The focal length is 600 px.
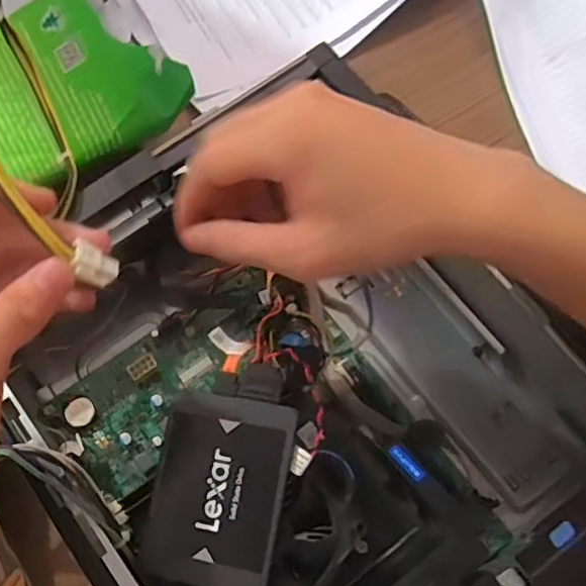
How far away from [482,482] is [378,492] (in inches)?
3.44

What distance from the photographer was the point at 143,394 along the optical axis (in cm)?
38.6

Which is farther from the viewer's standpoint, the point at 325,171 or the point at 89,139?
the point at 89,139

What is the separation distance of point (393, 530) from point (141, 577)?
14.4cm

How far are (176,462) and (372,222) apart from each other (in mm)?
158

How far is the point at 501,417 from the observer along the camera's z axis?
1.367ft

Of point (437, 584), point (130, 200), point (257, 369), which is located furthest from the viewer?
point (130, 200)

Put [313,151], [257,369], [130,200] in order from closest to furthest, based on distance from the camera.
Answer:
[313,151]
[257,369]
[130,200]

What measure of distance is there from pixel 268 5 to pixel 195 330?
0.299m

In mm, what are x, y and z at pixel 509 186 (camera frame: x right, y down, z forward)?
(82, -39, 260)

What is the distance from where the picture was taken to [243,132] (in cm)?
25.9

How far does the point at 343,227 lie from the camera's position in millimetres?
259

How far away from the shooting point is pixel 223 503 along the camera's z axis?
297mm

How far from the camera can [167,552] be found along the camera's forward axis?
0.291 m

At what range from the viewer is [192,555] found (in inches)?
11.36

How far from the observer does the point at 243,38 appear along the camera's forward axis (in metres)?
0.526

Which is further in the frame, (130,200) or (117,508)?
(130,200)

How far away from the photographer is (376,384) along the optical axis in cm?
40.8

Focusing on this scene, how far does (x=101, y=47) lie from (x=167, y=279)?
0.516ft

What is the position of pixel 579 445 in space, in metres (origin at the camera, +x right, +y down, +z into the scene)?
(0.180, 0.100, 0.407)

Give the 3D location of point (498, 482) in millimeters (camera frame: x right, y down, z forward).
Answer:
(131, 125, 399)

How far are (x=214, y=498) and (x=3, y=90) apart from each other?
0.304 meters
